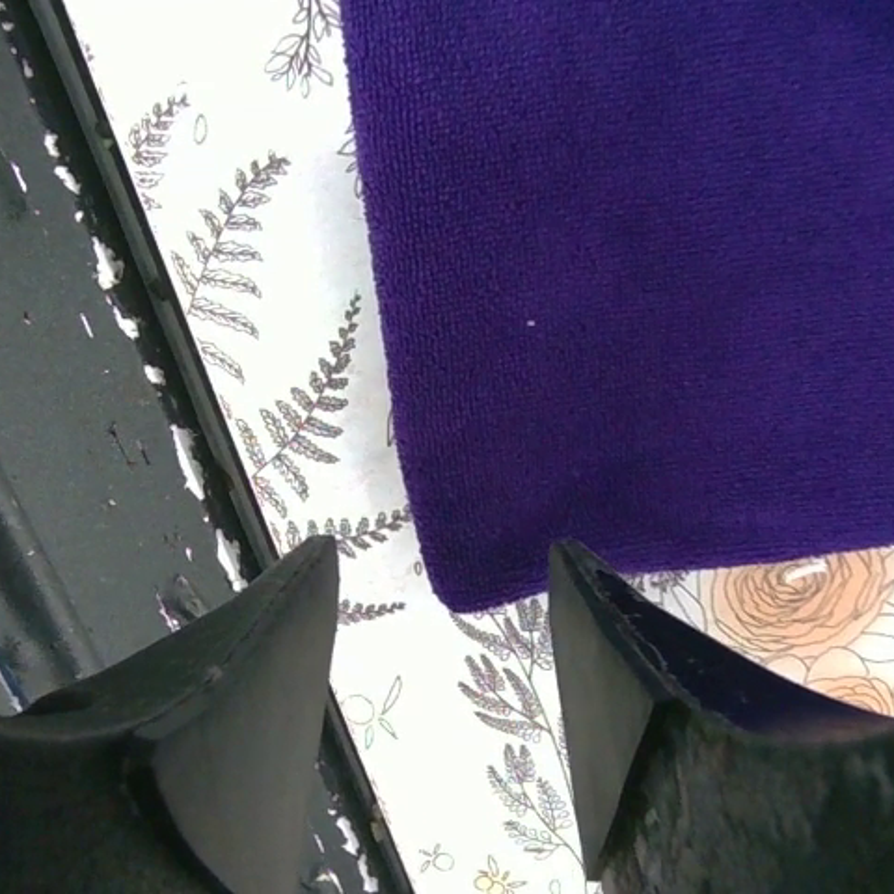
Tool tip moves 1 in along its heading. Still short of the purple towel seen at (801,241) afterwards?
A: No
B: Yes
B
Do I correct left or right to get aligned with the purple towel seen at (801,241)?
A: right
B: left
A
